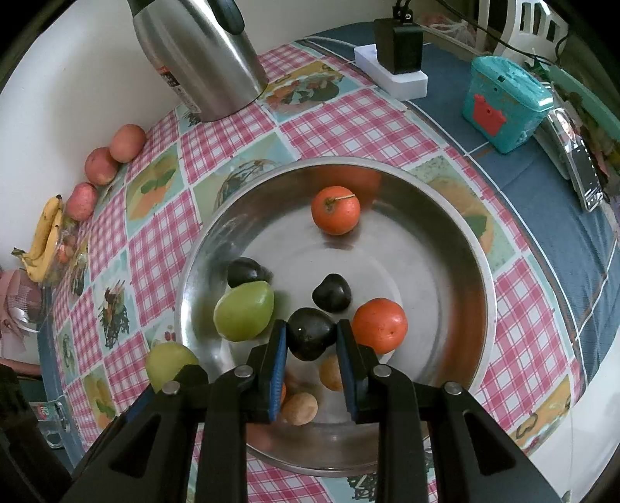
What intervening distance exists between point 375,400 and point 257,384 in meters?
0.040

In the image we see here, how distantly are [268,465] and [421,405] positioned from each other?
16.6cm

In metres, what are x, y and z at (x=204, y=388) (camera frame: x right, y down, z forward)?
(-0.037, 0.043, 0.070)

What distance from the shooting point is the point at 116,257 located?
0.251 metres

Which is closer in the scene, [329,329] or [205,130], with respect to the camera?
[329,329]

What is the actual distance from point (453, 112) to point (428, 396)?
0.277m

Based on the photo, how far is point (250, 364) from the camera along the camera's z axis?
8.4cm

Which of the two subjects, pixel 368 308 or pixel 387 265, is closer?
pixel 368 308

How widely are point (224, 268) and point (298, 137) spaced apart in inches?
5.90

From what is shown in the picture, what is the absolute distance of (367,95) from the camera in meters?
0.215

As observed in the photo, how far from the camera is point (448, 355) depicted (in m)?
0.136

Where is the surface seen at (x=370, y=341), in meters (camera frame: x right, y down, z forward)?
(0.037, 0.045, 0.135)

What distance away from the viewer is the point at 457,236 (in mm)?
135

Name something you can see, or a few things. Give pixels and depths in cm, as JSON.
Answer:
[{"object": "shared steel bowl", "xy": [457, 217], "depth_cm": 13.4}]

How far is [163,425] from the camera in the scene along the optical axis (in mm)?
48

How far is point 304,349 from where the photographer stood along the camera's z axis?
0.363 ft

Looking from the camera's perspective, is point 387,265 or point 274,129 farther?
point 274,129

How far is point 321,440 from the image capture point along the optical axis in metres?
0.139
